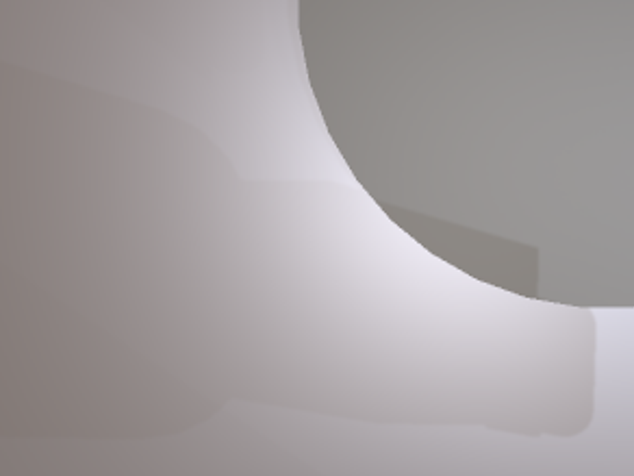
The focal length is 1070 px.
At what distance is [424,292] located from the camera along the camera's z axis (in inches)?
6.22

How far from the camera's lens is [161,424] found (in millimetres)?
168

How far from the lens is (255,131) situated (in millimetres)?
156

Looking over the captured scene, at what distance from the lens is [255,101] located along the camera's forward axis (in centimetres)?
15.5

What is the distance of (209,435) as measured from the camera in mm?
167
